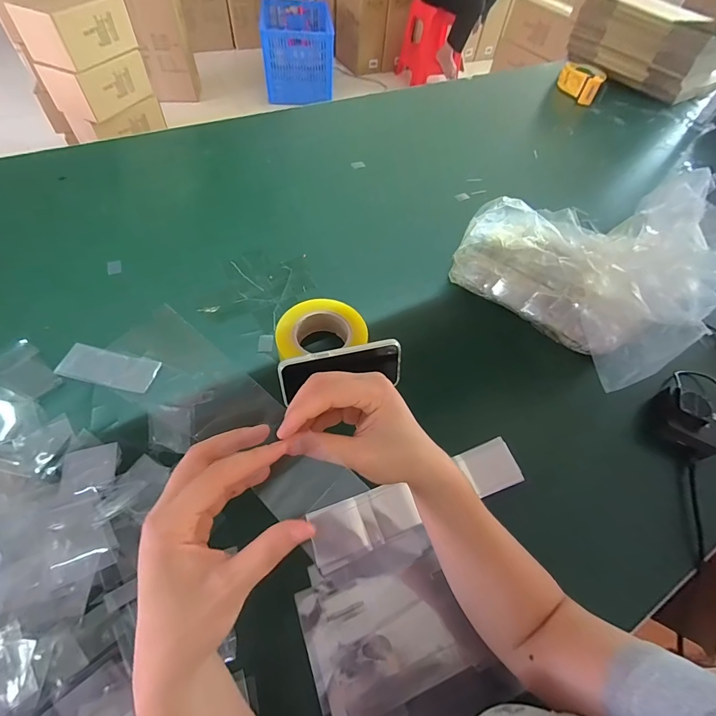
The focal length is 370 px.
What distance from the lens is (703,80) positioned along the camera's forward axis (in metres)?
1.42

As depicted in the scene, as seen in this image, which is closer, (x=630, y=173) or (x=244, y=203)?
(x=244, y=203)

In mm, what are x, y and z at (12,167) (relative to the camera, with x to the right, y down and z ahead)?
(-678, -374, 723)

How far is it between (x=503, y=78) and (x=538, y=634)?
1723 millimetres

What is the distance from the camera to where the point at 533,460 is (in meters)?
0.74

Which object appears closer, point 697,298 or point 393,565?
point 393,565

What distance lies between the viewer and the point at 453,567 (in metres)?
0.32

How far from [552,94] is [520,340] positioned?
1.10m

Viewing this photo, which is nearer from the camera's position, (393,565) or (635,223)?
(393,565)

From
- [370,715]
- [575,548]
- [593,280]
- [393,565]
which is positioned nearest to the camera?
[370,715]

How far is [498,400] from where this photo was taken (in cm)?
77.5

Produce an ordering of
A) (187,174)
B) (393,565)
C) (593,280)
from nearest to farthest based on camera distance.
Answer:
(393,565) → (593,280) → (187,174)

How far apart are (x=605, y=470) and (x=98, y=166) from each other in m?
1.14

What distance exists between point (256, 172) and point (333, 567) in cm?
83.4

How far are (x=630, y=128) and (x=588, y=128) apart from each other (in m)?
0.12

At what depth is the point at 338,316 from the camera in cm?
55.4

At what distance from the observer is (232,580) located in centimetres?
19.8

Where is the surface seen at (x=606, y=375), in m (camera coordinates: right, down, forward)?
(0.377, 0.027, 0.558)

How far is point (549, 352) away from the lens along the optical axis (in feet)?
2.12

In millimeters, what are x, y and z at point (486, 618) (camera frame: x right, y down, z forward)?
(114, 232, 328)

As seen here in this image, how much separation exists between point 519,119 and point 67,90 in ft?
6.30

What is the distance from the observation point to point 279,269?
66.0cm

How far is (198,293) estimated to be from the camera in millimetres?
849
